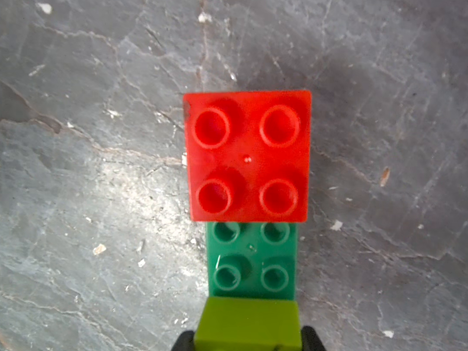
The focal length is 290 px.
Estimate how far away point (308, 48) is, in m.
0.102
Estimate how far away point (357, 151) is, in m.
0.109
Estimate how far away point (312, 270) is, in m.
0.122
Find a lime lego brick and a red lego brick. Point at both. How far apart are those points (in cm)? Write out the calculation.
Lime lego brick: pixel (249, 346), depth ≈ 8.3 cm
Red lego brick: pixel (246, 129), depth ≈ 7.0 cm
Gap across the image ≈ 5.5 cm
Depth gap = 8.3 - 7.0 = 1.3 cm
Total distance = √(gap across the image² + depth gap²) = √(5.5² + 1.3²) = 5.7 cm
